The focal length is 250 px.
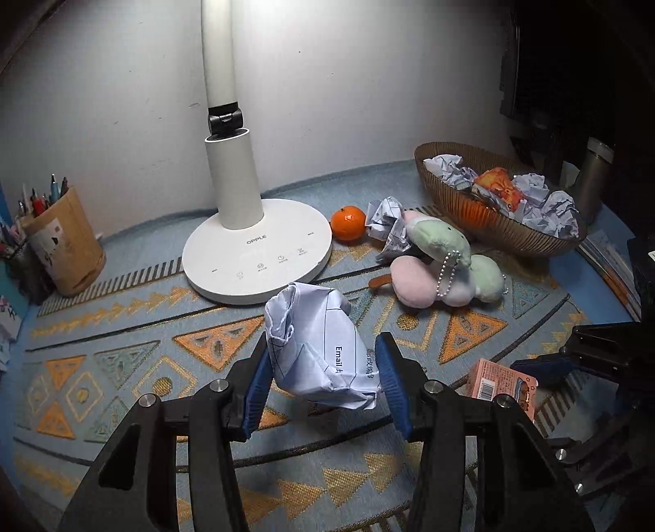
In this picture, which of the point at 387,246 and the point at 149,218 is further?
the point at 149,218

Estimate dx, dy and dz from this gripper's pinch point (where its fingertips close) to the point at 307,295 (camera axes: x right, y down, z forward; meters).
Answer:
(-0.008, -0.024, -0.011)

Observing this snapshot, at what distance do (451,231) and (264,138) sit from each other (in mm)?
239

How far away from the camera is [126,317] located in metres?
0.190

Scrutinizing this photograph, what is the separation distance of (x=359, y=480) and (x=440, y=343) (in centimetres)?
11.7

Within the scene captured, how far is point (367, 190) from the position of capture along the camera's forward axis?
346 millimetres

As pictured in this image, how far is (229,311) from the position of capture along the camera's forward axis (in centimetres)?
20.0

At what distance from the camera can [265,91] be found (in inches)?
9.10

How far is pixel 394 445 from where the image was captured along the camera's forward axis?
0.124m

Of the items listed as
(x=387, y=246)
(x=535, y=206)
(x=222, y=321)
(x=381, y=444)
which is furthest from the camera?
(x=535, y=206)

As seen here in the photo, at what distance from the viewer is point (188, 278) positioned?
21.0 cm

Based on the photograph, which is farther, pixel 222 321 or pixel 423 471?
pixel 222 321

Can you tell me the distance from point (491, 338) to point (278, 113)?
327 millimetres

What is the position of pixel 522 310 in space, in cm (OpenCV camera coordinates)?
(19.8, 3.8, 19.2)

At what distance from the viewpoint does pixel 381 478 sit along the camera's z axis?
4.29 inches

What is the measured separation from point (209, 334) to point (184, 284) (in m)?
0.072

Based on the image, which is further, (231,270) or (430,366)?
(231,270)

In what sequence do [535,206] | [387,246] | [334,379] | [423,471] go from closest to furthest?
1. [423,471]
2. [334,379]
3. [387,246]
4. [535,206]

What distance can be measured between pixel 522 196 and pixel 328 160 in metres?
0.271

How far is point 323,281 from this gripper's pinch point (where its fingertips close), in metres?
0.098

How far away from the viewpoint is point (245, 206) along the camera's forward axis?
24.4cm

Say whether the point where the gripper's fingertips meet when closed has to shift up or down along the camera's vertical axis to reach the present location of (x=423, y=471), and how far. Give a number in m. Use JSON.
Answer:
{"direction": "down", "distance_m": 0.017}

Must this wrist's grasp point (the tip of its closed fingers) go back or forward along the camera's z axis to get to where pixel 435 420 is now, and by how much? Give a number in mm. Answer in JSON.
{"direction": "back", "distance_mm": 69}

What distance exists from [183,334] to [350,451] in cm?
15.7

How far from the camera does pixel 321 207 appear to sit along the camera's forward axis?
0.315 m

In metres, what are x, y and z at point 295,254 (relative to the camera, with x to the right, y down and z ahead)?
(-0.027, -0.017, 0.226)

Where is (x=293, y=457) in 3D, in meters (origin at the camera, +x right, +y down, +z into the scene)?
(-0.019, 0.111, 0.121)
